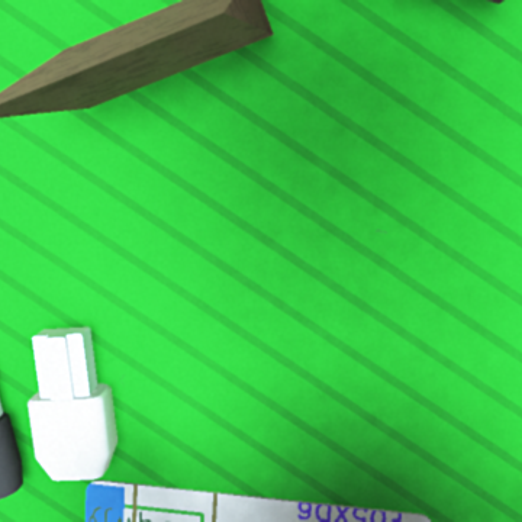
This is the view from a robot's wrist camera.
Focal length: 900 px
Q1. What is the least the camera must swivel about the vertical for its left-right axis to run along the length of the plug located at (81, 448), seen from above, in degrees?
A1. 85°

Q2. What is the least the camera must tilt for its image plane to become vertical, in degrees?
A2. 76°

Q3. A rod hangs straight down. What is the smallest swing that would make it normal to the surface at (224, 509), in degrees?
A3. 0°

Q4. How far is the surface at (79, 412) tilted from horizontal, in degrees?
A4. 0°

